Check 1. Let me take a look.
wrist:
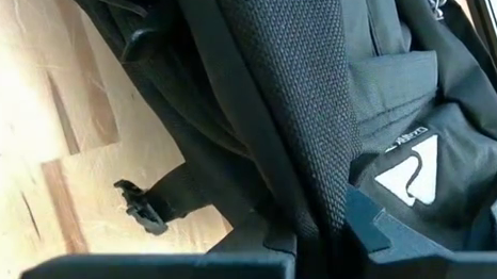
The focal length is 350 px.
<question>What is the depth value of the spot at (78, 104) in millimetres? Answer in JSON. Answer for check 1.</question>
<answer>{"estimate_mm": 204}</answer>
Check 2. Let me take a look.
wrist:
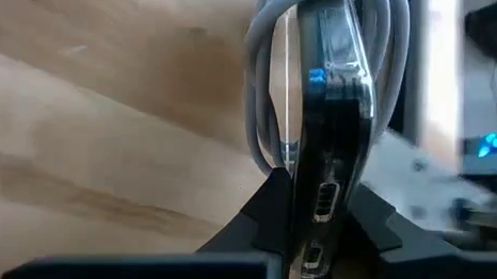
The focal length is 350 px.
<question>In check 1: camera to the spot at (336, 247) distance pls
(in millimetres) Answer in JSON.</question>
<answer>{"estimate_mm": 71}</answer>
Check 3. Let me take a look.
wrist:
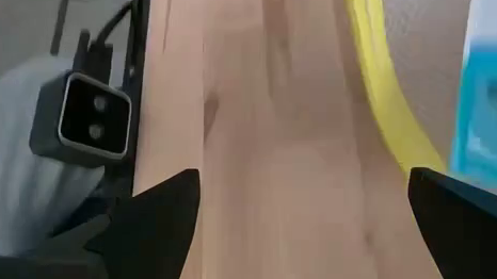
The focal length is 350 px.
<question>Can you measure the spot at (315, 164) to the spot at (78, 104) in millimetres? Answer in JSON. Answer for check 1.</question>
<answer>{"estimate_mm": 174}</answer>
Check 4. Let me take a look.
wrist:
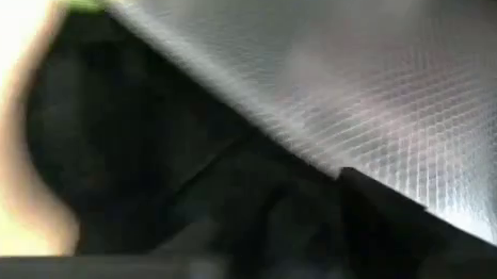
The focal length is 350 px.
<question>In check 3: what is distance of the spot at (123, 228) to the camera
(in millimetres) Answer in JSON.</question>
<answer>{"estimate_mm": 68}</answer>
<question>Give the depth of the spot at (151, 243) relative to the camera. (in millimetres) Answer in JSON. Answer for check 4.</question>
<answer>{"estimate_mm": 154}</answer>
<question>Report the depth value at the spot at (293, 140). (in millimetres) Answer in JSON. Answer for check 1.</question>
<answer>{"estimate_mm": 71}</answer>
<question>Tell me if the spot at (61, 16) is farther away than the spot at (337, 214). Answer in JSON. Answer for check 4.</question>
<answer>{"estimate": true}</answer>
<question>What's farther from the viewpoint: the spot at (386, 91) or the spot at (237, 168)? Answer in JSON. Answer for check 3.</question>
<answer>{"estimate": "spot at (237, 168)"}</answer>
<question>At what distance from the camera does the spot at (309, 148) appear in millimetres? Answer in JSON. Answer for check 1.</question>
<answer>{"estimate_mm": 72}</answer>
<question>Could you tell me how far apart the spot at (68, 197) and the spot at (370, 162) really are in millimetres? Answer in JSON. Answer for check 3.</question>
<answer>{"estimate_mm": 200}</answer>
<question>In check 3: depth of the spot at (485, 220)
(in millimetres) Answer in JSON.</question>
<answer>{"estimate_mm": 70}</answer>
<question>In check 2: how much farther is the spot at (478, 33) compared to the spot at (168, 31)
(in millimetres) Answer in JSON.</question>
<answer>{"estimate_mm": 2524}</answer>
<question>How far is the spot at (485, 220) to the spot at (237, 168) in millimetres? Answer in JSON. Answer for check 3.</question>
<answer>{"estimate_mm": 129}</answer>
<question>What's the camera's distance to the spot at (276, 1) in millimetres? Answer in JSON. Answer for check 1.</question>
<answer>{"estimate_mm": 67}</answer>
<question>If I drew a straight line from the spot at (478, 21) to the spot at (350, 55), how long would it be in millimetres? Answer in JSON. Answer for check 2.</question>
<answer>{"estimate_mm": 3281}</answer>
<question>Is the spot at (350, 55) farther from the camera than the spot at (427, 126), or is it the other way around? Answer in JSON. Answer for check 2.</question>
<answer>{"estimate": "spot at (427, 126)"}</answer>
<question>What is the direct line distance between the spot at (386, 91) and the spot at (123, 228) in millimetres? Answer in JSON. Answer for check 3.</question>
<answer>{"estimate_mm": 129}</answer>
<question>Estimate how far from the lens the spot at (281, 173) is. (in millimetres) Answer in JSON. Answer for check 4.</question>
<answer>{"estimate_mm": 178}</answer>
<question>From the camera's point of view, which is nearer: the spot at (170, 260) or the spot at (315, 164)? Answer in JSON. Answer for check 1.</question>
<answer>{"estimate": "spot at (170, 260)"}</answer>
